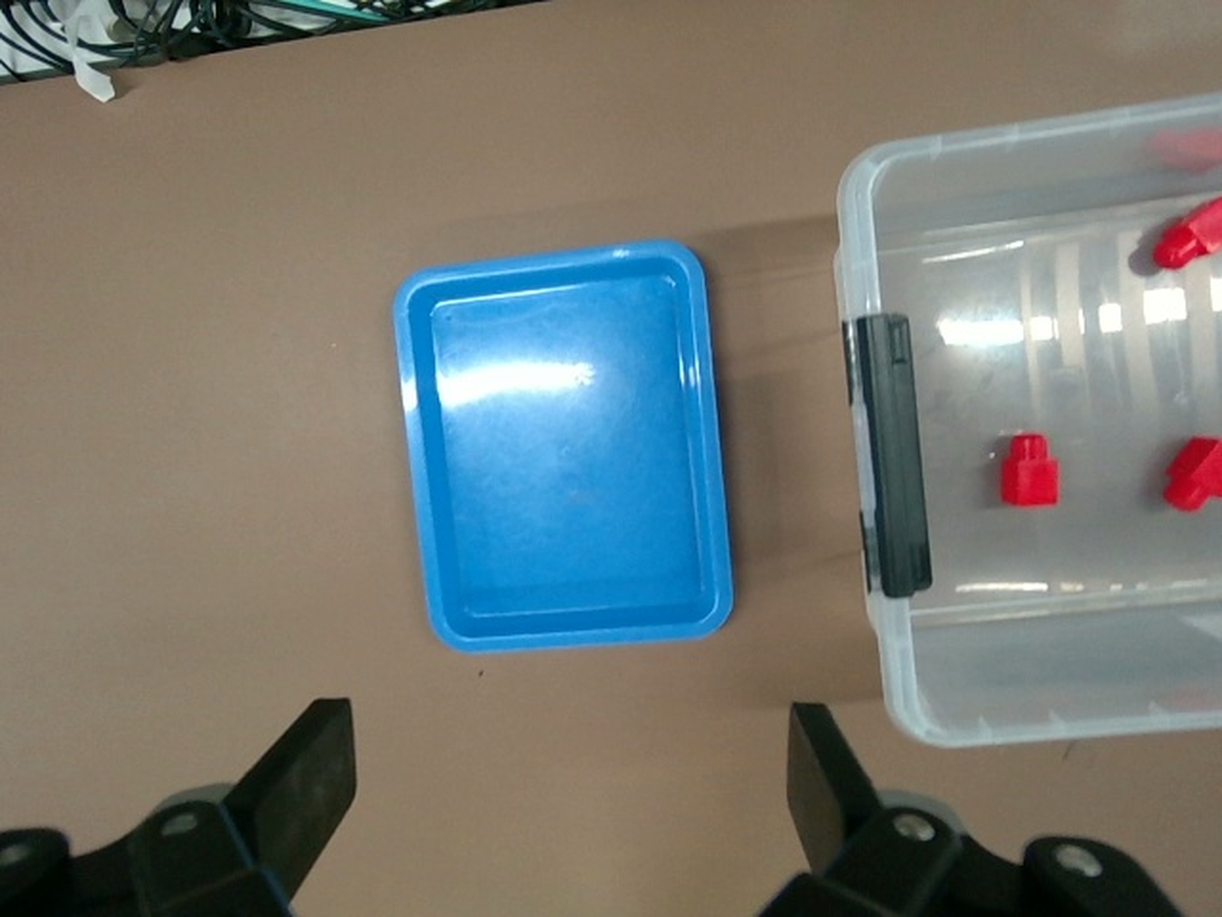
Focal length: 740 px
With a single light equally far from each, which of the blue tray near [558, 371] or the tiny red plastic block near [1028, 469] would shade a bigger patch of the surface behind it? The blue tray
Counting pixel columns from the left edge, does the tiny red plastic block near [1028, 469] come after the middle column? Yes
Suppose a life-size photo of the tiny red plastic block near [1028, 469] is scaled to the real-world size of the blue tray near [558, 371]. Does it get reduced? No
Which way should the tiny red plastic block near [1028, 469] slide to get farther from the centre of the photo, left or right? Right
